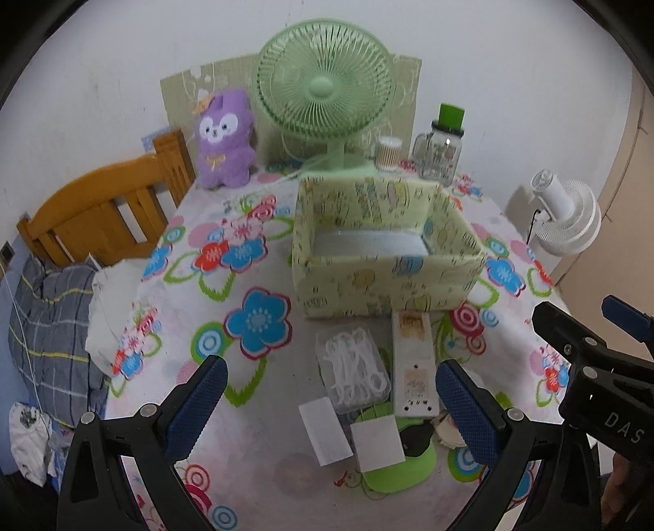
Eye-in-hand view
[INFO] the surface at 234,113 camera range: 397 millimeters
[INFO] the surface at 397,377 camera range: 221 millimeters
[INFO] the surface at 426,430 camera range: 197 millimeters
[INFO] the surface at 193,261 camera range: 351 millimeters
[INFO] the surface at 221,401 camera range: 226 millimeters
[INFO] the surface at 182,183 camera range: 513 millimeters
